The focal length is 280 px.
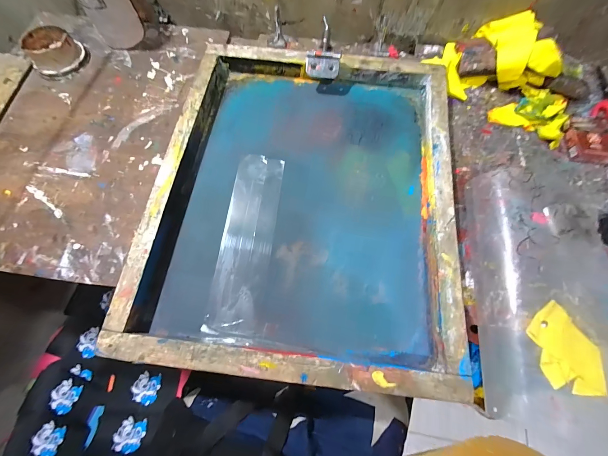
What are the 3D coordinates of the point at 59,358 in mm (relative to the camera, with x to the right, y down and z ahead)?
(-822, 440, 930)

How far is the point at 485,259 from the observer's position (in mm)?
421

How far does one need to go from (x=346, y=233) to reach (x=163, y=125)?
389mm

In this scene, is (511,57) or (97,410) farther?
(97,410)

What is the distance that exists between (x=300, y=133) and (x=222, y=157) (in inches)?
5.77

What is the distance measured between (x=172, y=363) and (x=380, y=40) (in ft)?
2.08

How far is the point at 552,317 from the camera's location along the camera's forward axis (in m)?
0.39

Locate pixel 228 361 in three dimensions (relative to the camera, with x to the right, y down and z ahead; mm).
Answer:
(-92, 162, 336)

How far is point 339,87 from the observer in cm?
54.3

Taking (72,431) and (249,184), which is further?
(72,431)

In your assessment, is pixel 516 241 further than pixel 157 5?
No

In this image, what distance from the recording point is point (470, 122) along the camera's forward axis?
0.52 meters

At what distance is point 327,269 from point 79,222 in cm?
39.9

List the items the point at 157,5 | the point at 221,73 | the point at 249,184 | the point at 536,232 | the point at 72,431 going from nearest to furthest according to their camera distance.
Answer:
1. the point at 536,232
2. the point at 249,184
3. the point at 221,73
4. the point at 157,5
5. the point at 72,431

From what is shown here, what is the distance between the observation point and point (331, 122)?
1.697 ft

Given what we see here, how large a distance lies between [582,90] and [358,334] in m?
0.62

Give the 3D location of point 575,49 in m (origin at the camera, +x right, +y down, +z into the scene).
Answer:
(0.534, -0.352, 0.545)

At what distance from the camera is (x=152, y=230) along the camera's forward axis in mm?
397

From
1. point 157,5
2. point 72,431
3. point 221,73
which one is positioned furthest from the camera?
point 72,431

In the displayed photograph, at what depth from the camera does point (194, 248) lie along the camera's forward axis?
0.42 m

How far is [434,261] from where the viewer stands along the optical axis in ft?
1.30

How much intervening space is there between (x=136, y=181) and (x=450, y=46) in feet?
2.18

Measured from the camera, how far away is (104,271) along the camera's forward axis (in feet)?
1.35
